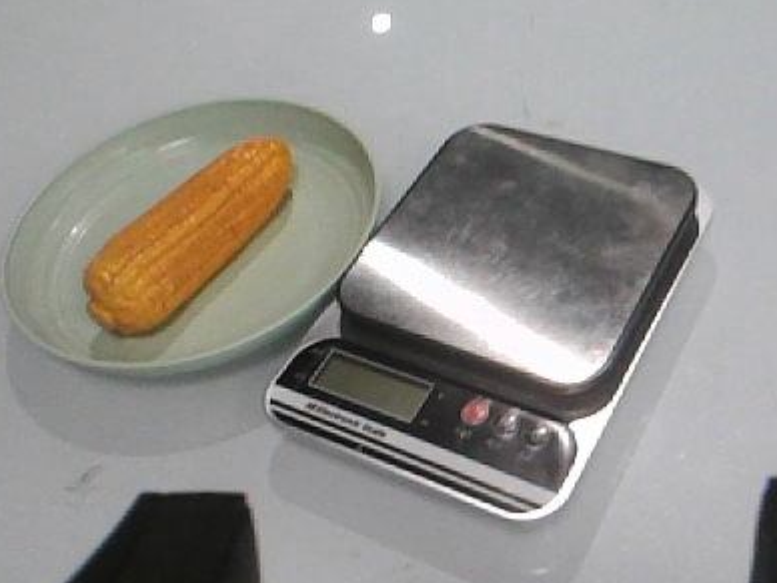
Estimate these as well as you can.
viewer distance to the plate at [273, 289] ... 502 mm
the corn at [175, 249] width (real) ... 44 mm
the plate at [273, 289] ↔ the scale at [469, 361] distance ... 133 mm
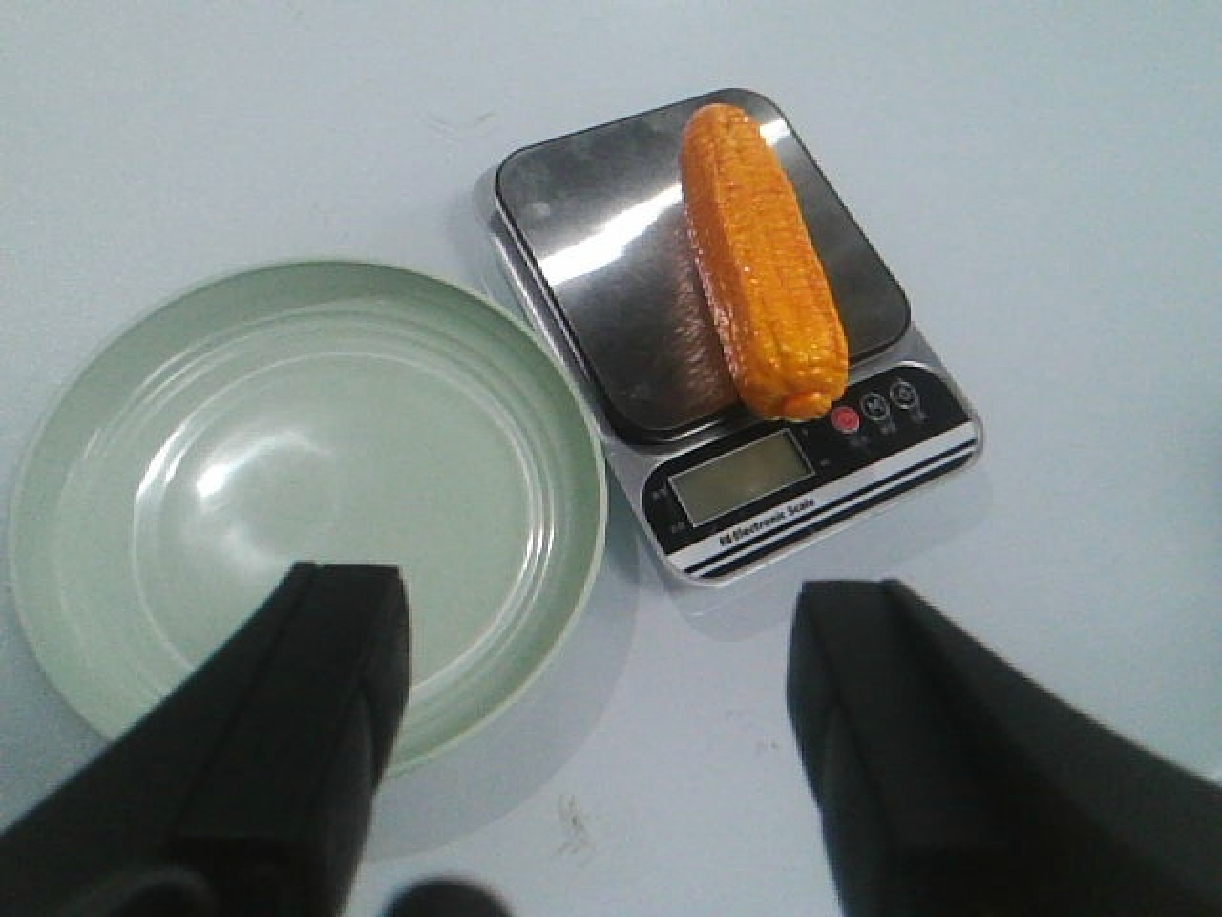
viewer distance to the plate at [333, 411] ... 360 mm
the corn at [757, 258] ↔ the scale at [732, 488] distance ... 85 mm
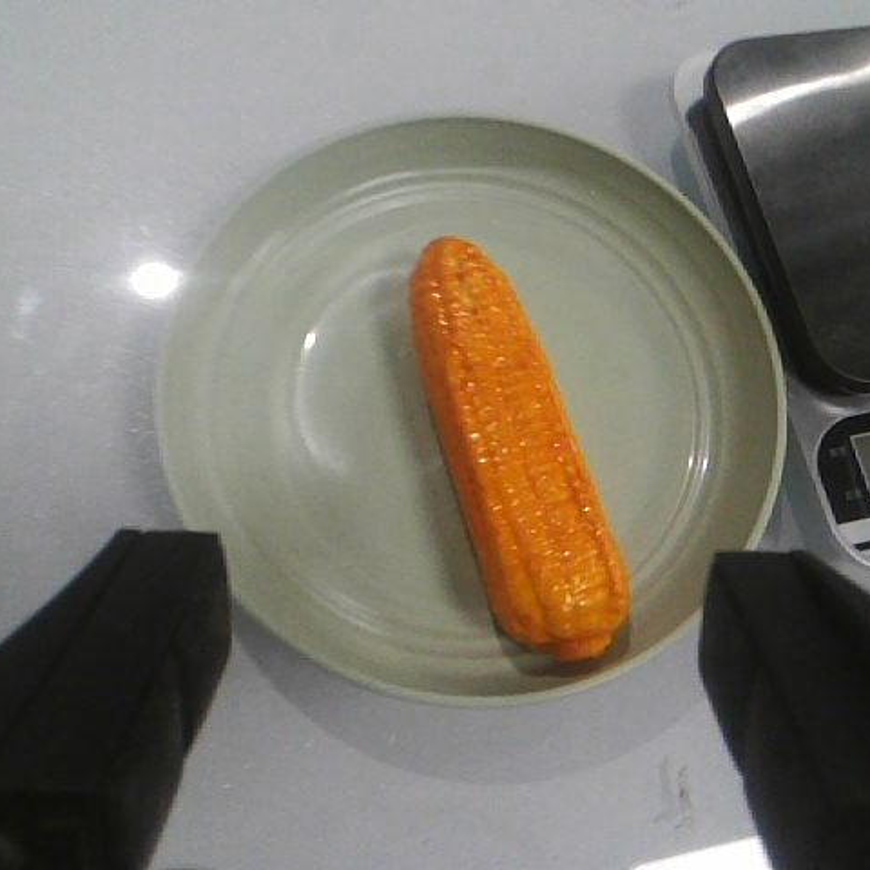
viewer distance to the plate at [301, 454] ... 286 mm
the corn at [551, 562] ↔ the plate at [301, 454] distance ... 91 mm
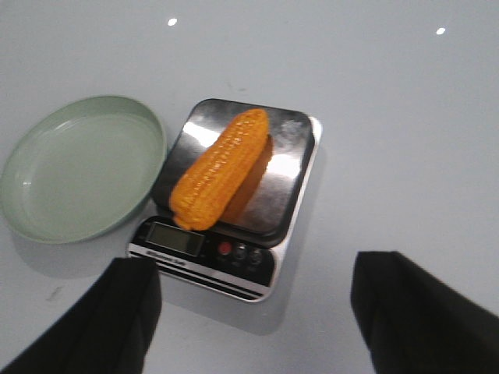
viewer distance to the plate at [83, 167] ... 449 mm
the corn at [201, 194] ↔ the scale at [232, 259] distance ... 67 mm
